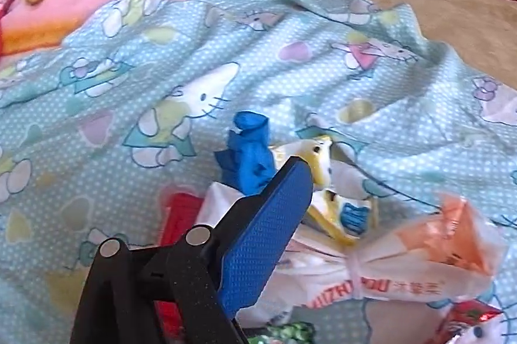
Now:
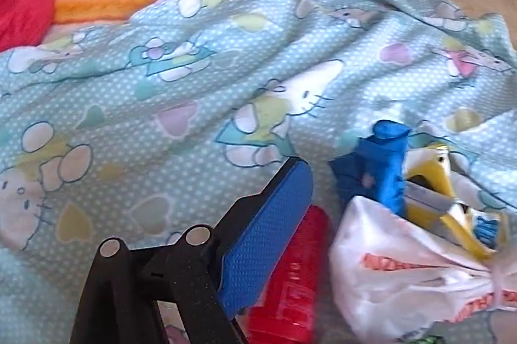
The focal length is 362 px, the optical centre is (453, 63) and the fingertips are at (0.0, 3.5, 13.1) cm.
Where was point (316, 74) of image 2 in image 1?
[213, 78]
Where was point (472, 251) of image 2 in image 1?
[335, 238]
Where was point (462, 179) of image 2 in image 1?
[348, 168]
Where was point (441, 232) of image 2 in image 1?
[305, 219]
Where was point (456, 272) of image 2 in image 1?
[308, 256]
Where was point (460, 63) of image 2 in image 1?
[361, 55]
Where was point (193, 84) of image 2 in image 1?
[113, 97]
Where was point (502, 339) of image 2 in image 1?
[378, 329]
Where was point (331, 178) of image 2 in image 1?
[219, 173]
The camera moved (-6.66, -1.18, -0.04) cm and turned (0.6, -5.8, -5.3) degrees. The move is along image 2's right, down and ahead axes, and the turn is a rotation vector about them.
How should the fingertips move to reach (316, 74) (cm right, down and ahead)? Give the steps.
Same point in image 1: (213, 78)
Lens distortion: too large to triangulate
Estimated depth ≈ 27.6 cm
Right of the camera ≈ -11.0 cm
Down from the camera ≈ 0.9 cm
Offset = (right, down, depth) − fingertips = (-11.0, 0.9, 27.6) − (0.0, 3.5, 13.1) = (-11.0, -2.6, 14.5) cm
If I closed now, would that point be between the fingertips? no
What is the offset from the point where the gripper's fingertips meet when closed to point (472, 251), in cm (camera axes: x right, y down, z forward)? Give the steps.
Same point in image 1: (335, 238)
Lens distortion: too large to triangulate
Estimated depth ≈ 18.3 cm
Right of the camera ≈ 1.0 cm
Down from the camera ≈ 10.6 cm
Offset = (right, down, depth) − fingertips = (1.0, 10.6, 18.3) − (0.0, 3.5, 13.1) = (1.0, 7.1, 5.2) cm
If I closed now, would that point be between the fingertips? no
